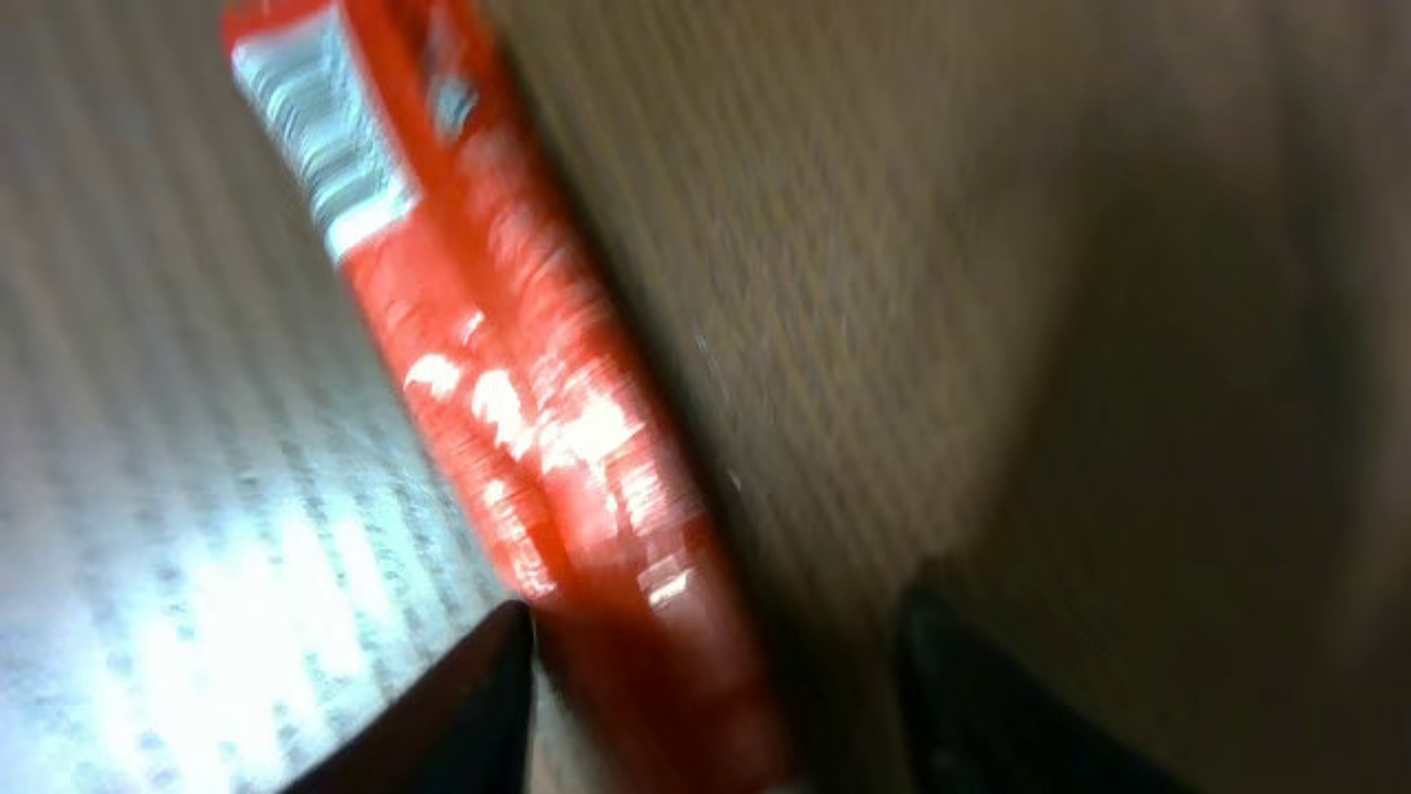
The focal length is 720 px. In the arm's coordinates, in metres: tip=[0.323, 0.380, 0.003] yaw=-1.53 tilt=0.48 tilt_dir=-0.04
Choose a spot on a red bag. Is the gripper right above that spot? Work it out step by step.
Red bag: at (369, 76)
Going straight down, the gripper lands at: (697, 656)
Error right in the picture ≈ -0.044 m
Error up in the picture ≈ 0.076 m
Picture right, in the arm's axes = (cos(yaw), sin(yaw)) = (cos(-1.53), sin(-1.53)) = (0.041, -0.999)
Picture up, in the arm's axes = (-sin(yaw), cos(yaw)) = (0.999, 0.041)
Move = error right × picture right + error up × picture up = -0.044 × (0.041, -0.999) + 0.076 × (0.999, 0.041) = (0.074, 0.047) m
Target = tip + move = (0.323, 0.380) + (0.074, 0.047) = (0.397, 0.427) m
Length of the move = √(0.074² + 0.047²) = 0.088 m
Lined up (within 0.02 m)? 0.088 ≥ 0.02, so no
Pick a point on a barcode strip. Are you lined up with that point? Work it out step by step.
Barcode strip: at (296, 65)
Going straight down, the gripper lands at: (697, 656)
Error right in the picture ≈ -0.055 m
Error up in the picture ≈ 0.078 m
Picture right, in the arm's axes = (cos(yaw), sin(yaw)) = (cos(-1.53), sin(-1.53)) = (0.041, -0.999)
Picture up, in the arm's axes = (-sin(yaw), cos(yaw)) = (0.999, 0.041)
Move = error right × picture right + error up × picture up = -0.055 × (0.041, -0.999) + 0.078 × (0.999, 0.041) = (0.076, 0.058) m
Target = tip + move = (0.323, 0.380) + (0.076, 0.058) = (0.399, 0.438) m
Length of the move = √(0.076² + 0.058²) = 0.096 m
Lined up (within 0.02 m)? 0.096 ≥ 0.02, so no
